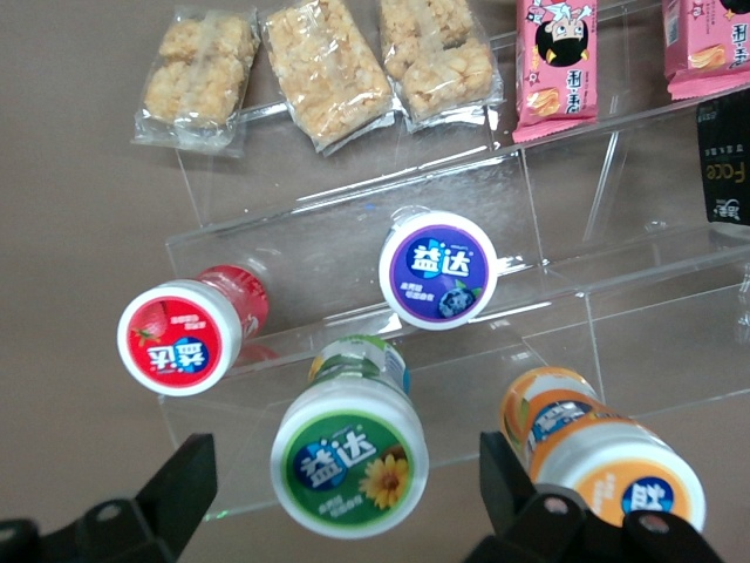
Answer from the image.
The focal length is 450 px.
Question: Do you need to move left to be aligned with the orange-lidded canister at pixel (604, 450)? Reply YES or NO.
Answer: NO

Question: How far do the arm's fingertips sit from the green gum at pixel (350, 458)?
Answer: around 0.3 inches

